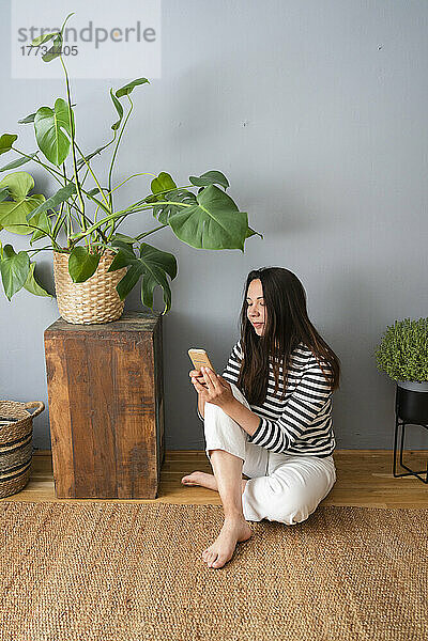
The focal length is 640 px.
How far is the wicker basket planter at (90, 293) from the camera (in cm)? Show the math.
Edges: (105, 251), (105, 323)
True size ~ 25.2 cm
Size in pixels = 323 - 251 = 72 px
Distance = focal length * true size / size in pixels = 640 * 25.2 / 72 = 224.0 cm
